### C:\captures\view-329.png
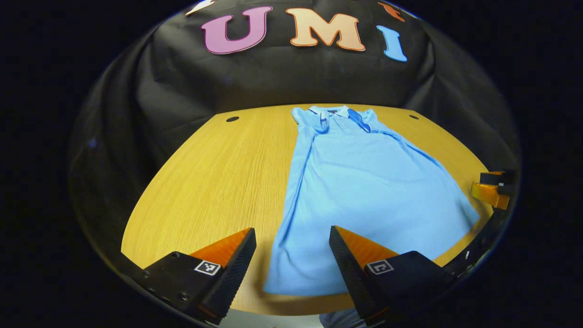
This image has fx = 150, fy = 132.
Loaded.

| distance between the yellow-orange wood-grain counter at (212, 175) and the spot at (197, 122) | 50.0cm. |
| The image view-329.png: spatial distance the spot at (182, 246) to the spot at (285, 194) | 19.5cm. |
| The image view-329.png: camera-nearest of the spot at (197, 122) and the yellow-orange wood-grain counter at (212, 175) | The yellow-orange wood-grain counter at (212, 175). |
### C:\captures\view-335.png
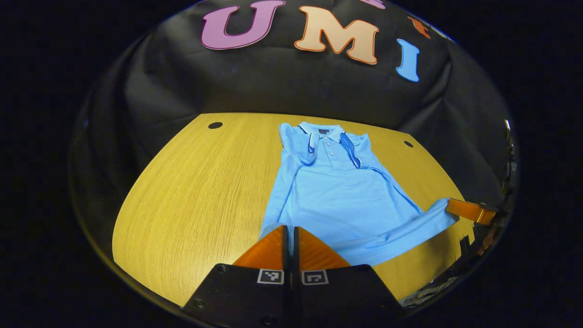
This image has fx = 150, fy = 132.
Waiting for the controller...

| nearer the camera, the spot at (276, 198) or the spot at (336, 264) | The spot at (336, 264). |
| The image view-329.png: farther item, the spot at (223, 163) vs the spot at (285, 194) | The spot at (223, 163). |
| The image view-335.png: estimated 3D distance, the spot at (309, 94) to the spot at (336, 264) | 58.4cm. |
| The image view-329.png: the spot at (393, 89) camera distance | 54.4cm. |
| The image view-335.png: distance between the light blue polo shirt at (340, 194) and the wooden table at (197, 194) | 28.2cm. |
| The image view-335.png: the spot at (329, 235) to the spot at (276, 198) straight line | 11.8cm. |
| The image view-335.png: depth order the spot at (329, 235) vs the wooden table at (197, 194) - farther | The wooden table at (197, 194). |
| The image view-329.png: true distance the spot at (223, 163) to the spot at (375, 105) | 72.5cm. |
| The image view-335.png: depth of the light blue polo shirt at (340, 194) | 28.4cm. |
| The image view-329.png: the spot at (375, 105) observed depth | 61.8cm. |
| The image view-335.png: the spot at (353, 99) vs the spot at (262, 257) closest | The spot at (262, 257). |
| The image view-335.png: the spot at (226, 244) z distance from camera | 18.8cm. |
